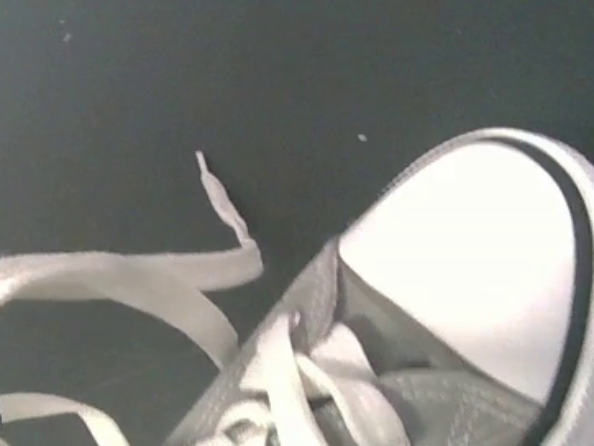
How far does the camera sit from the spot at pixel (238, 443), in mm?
147 millimeters
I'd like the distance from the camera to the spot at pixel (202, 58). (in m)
0.320 meters
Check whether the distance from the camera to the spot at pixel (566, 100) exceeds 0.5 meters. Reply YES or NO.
NO
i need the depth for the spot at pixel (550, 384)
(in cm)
14.1 centimeters
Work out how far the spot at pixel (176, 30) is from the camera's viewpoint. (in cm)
34.3 centimeters
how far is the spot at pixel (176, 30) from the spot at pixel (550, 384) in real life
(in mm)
271 millimeters
